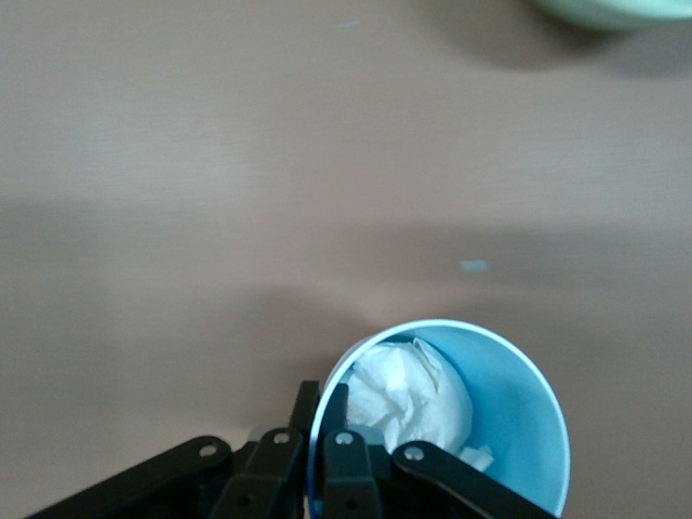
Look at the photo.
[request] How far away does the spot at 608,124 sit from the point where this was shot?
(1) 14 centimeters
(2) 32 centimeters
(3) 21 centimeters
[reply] 3
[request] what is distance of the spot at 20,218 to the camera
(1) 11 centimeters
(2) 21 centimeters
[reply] 2
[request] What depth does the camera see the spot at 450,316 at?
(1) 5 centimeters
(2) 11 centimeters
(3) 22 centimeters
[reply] 3
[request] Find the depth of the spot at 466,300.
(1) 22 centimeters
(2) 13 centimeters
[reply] 1
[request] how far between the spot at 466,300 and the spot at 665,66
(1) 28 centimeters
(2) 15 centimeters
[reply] 2
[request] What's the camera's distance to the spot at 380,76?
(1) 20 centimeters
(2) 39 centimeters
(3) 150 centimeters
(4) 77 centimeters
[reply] 1
